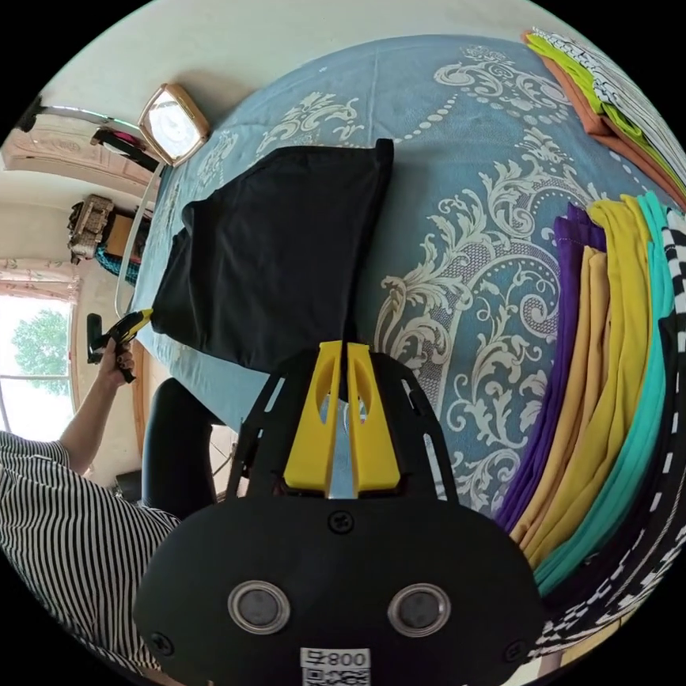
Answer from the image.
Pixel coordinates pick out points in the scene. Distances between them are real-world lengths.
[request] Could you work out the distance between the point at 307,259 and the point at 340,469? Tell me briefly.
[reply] Just about 12.4 in.
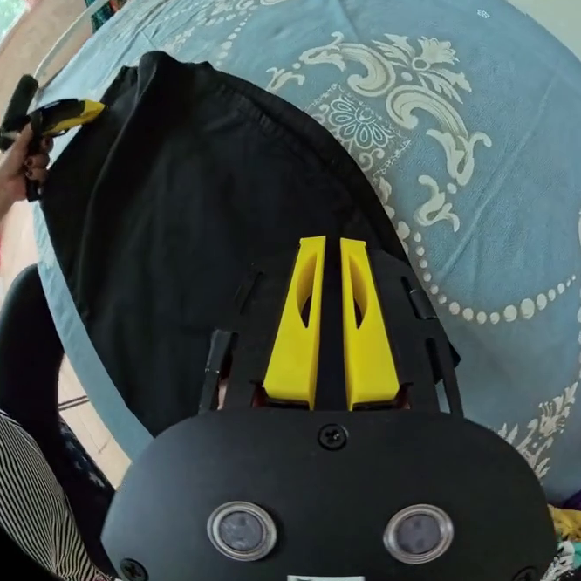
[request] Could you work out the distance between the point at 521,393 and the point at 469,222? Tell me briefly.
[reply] Just about 9.2 in.
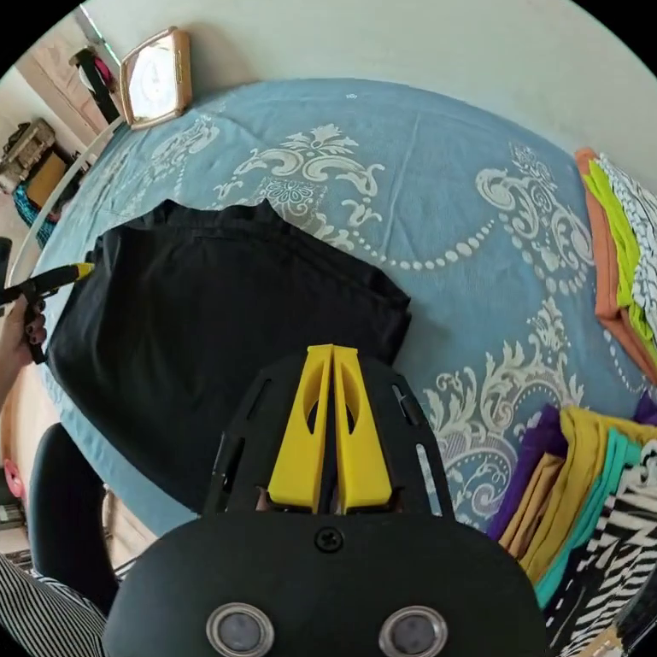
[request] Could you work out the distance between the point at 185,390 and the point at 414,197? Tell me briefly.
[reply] Just about 18.9 in.
